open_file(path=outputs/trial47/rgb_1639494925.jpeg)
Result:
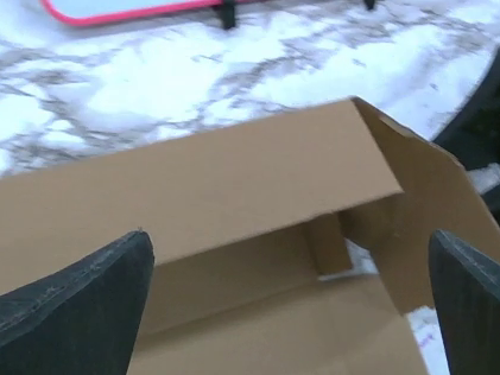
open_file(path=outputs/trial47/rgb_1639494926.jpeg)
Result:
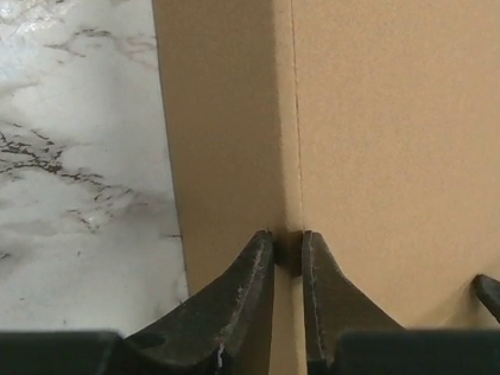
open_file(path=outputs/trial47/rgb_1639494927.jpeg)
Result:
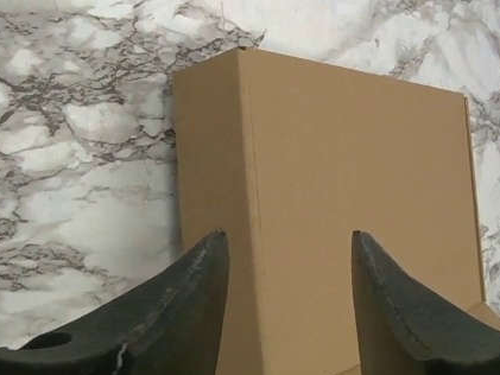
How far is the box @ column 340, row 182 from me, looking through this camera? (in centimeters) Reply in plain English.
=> The depth is 30.6 cm.
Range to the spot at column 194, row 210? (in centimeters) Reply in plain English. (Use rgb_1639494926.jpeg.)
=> About 18.2 cm from the camera.
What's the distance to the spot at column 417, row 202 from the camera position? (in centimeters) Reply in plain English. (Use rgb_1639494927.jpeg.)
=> Looks like 36.6 cm.
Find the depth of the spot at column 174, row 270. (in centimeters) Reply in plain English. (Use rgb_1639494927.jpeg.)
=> 11.4 cm, roughly.
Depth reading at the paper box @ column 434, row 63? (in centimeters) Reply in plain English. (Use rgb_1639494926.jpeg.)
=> 17.3 cm, roughly.
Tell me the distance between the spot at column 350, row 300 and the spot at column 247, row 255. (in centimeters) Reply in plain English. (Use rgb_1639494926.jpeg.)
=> About 3.6 cm.
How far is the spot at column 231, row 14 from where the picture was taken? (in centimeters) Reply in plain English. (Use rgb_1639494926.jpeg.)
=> 14.1 cm or so.
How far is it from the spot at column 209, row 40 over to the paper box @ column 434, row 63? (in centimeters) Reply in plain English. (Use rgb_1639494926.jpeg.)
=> Estimated: 7.9 cm.
